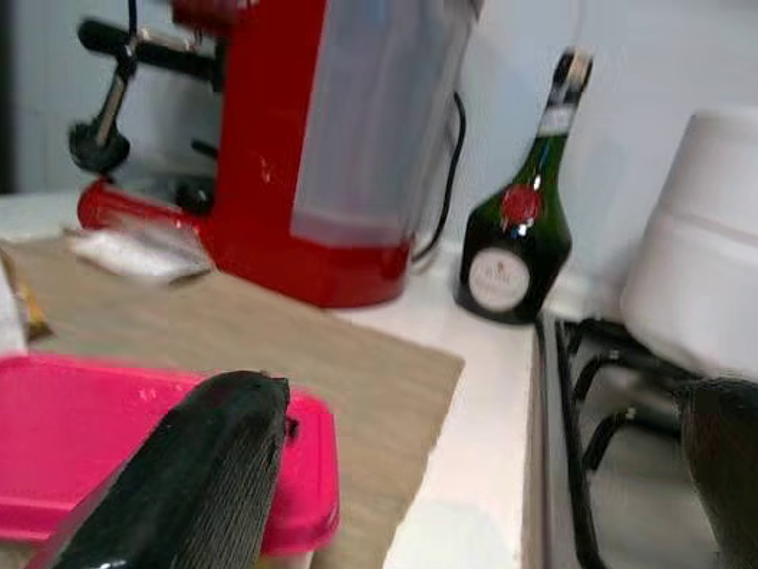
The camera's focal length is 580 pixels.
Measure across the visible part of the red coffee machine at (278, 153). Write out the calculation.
Actual size ≈ 29.7 cm
Edges: (72, 153), (440, 153)
Size in pixels = 440 − 72 = 368 px
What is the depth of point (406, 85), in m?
0.42
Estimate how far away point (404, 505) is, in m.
0.25
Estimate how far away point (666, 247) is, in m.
0.41
